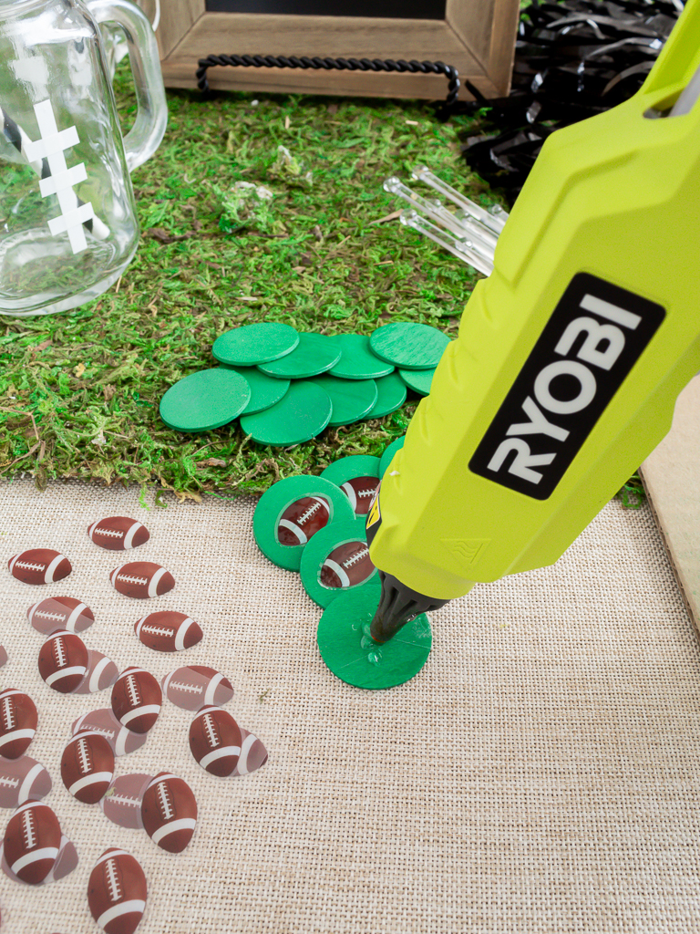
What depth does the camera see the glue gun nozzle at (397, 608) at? 32.0 centimetres
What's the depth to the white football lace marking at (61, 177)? 45.6 centimetres
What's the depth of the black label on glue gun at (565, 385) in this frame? 24.4 centimetres
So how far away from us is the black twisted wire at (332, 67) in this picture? 60.7 centimetres
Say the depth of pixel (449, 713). 35.6 centimetres
